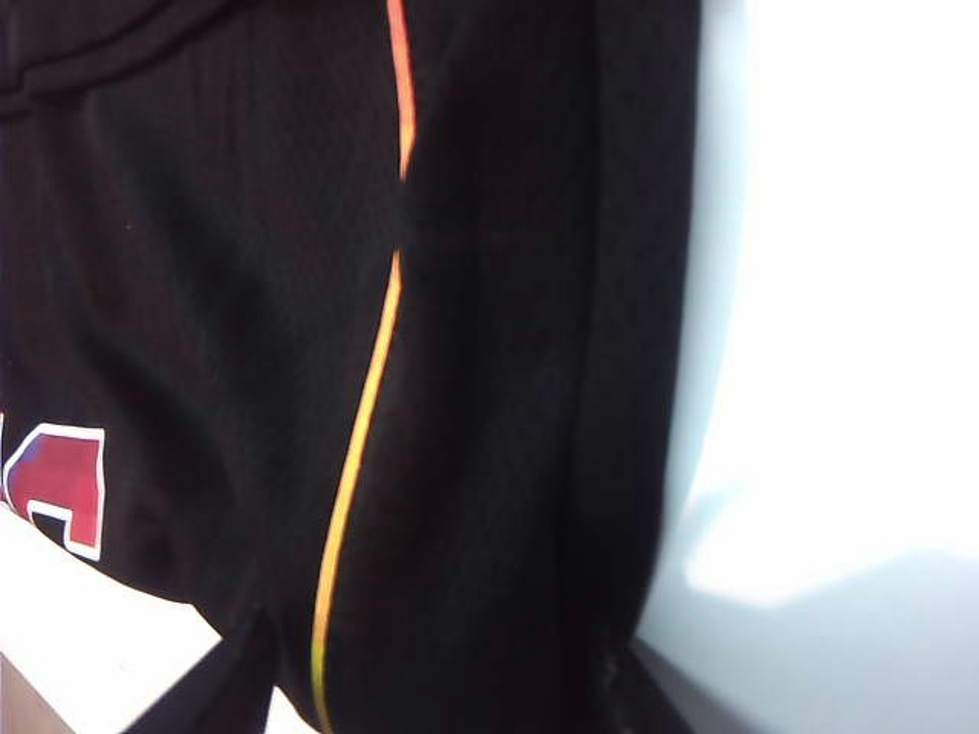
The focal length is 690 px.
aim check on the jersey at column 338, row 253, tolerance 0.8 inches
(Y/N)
N

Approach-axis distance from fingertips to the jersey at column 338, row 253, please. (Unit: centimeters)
~4.8 centimeters

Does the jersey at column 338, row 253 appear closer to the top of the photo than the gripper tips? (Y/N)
Y

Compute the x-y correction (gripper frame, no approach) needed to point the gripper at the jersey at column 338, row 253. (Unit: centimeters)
left by 1.9 centimeters, up by 3.6 centimeters

